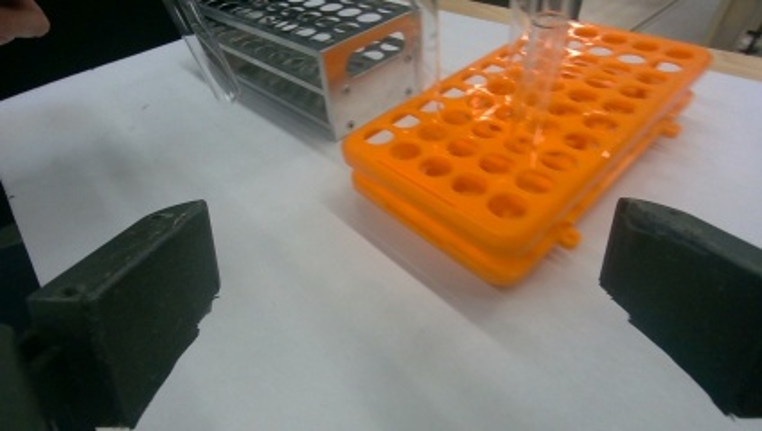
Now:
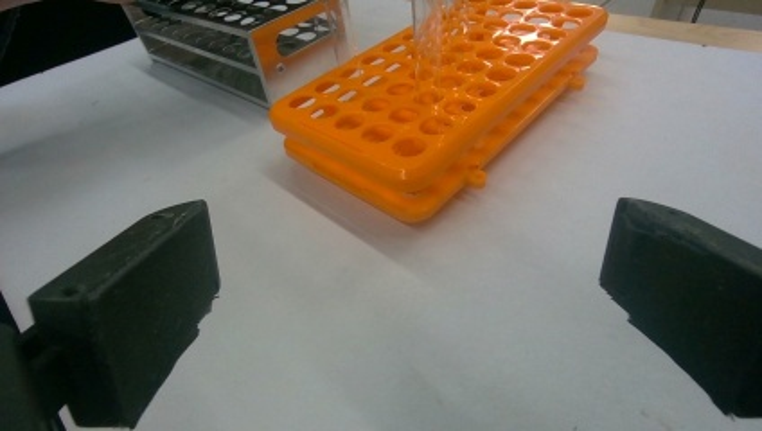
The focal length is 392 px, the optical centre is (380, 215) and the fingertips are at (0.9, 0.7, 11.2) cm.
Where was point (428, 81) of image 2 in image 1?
[520, 124]
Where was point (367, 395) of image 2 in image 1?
out of view
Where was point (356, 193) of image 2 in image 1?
[435, 243]
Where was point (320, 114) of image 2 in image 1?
[401, 153]
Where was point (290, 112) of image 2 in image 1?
[366, 147]
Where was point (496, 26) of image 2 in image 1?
[587, 62]
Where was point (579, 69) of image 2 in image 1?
[675, 114]
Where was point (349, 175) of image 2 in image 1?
[430, 224]
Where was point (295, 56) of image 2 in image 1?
[362, 76]
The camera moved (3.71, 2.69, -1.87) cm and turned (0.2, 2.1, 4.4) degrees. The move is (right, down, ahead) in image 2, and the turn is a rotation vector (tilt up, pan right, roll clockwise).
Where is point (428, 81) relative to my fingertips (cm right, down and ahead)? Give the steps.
In image 1: (520, 124)
Lens distortion: small
With the camera's turn undone = (520, 124) rotated by (-0.2, -2.1, -4.4) degrees = (497, 117)
Shift in x = 497 − 428 = 69 px
Pixels from centre = 497 − 380 = 117 px
Depth = (focal length × move right − pixels from centre × move ahead) ÷ shift = (392 × 3.71 − 117 × (-1.87)) ÷ 69 = (1454.32 − (-218.79)) ÷ 69 = 1673.11 ÷ 69 = 24.2 cm
Right of the camera = (x − centre x) × depth ÷ focal length = (428 − 380) × 24.2 ÷ 392 = 3.0 cm
Down from the camera = (y − centre y) × depth ÷ focal length = (81 − 215) × 24.2 ÷ 392 = -8.3 cm
Offset = (right, down, depth) − fingertips = (3.0, -8.3, 24.2) − (0.9, 0.7, 11.2) = (2.1, -9.0, 13.0) cm
Would closing now pinch that exact spot? no
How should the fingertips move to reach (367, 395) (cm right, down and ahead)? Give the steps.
In image 1: out of view, so can't triangulate
Estimated depth ≈ 16.4 cm
Right of the camera = (x − centre x) × depth ÷ focal length = (367 − 380) × 16.4 ÷ 392 = -0.5 cm
Down from the camera = (y − centre y) × depth ÷ focal length = (395 − 215) × 16.4 ÷ 392 = 7.5 cm
Offset = (right, down, depth) − fingertips = (-0.5, 7.5, 16.4) − (0.9, 0.7, 11.2) = (-1.4, 6.8, 5.2) cm
Would closing now pinch that exact spot? no
